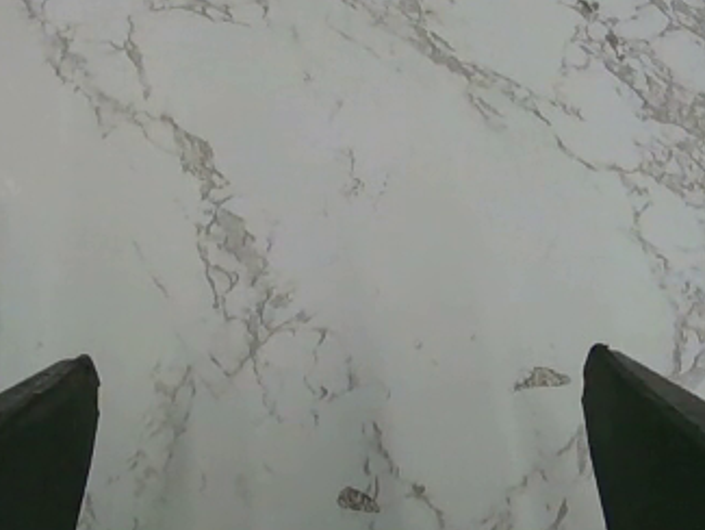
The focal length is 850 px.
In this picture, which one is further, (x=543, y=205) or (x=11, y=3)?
(x=11, y=3)

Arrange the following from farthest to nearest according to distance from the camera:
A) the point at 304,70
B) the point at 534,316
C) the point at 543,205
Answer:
the point at 304,70 → the point at 543,205 → the point at 534,316

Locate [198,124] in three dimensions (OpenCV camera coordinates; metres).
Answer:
(-0.049, -0.045, 0.272)

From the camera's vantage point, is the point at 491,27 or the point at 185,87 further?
the point at 491,27

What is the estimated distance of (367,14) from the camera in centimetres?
30.3

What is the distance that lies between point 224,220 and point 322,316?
0.140 ft

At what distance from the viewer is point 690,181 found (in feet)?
0.907

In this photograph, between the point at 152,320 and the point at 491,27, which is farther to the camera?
the point at 491,27

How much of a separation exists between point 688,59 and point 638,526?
0.227 m

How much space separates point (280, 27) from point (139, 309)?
11.7 cm

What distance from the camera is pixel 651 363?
0.791 ft

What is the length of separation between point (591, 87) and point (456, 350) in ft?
0.375

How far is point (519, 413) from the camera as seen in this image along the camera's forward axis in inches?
9.06

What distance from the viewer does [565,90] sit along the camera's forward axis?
0.958 ft

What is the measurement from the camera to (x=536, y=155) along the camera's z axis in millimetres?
277

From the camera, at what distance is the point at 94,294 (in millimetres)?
239

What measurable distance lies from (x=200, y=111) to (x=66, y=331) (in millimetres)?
85

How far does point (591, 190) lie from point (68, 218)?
0.161 metres

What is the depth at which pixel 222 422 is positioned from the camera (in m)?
0.223

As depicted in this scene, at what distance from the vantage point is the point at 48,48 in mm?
284

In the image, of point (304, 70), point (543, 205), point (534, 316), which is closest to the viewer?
point (534, 316)

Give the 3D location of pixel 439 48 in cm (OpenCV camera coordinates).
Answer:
(3.0, -7.5, 29.7)

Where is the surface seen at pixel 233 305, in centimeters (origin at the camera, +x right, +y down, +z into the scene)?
(-3.4, 1.1, 24.0)
